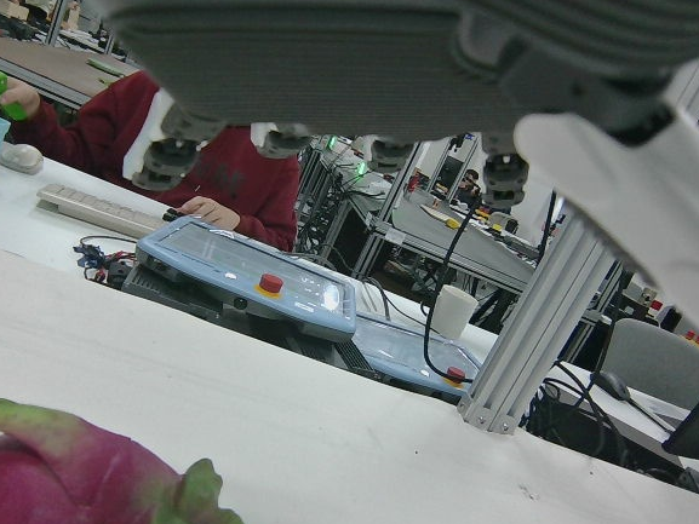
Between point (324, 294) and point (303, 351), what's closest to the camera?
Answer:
point (303, 351)
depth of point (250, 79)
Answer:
approx. 88 millimeters
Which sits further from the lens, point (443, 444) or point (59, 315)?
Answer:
point (443, 444)
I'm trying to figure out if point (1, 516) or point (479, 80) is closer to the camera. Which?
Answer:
point (479, 80)
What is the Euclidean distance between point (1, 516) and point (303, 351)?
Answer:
approx. 513 millimeters
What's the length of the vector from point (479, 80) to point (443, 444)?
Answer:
approx. 539 millimeters
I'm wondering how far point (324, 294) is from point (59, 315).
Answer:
approx. 383 millimeters
